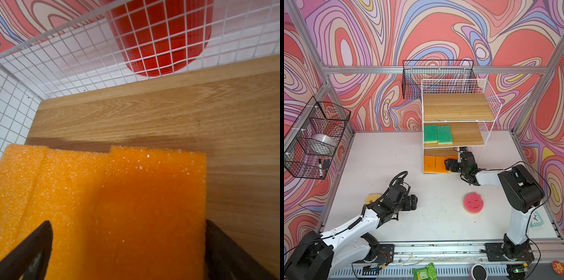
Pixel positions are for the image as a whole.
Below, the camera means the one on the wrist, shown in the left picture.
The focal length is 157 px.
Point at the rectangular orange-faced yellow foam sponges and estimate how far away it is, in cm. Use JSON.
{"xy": [151, 194], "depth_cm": 9.9}
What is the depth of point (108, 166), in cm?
11.9
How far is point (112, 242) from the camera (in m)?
0.097
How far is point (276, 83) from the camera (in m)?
0.115
